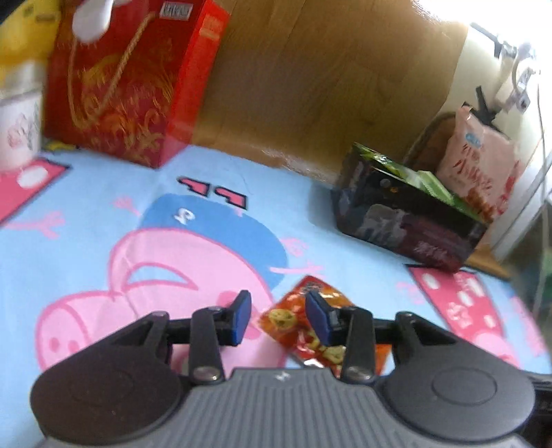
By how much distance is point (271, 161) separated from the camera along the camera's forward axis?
37.6 cm

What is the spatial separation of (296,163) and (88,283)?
1.080ft

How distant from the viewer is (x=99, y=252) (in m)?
0.146

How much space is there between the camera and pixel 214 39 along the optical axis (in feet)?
0.734

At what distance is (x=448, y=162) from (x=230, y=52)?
1.265 ft

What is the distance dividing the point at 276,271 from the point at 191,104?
0.221 meters

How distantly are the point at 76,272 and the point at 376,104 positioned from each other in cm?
41.7

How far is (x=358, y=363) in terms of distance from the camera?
6.4cm

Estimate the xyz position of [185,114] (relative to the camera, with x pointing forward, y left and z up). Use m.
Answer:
(0.261, 0.113, 0.142)

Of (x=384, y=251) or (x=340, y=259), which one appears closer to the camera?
(x=340, y=259)

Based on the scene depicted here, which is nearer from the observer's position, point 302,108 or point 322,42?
point 322,42

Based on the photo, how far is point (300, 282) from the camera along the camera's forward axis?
19.8 cm

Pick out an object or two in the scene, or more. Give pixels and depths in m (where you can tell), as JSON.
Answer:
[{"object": "wooden board", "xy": [310, 75], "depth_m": 0.310}, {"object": "dark open box", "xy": [403, 220], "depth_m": 0.267}, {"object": "red gift box", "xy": [127, 86], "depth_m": 0.195}, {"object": "blue cartoon-print blanket", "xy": [103, 214], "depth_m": 0.172}, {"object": "red-orange snack packet", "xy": [304, 320]}, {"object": "pink snack bag", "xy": [479, 161], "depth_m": 0.334}]

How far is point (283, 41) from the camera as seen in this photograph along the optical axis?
274 mm

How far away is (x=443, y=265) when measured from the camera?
0.297 m

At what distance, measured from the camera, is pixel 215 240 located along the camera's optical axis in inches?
7.90

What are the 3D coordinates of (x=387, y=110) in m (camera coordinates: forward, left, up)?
(0.345, -0.165, 0.197)

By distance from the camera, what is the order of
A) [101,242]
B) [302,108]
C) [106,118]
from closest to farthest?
[101,242]
[106,118]
[302,108]
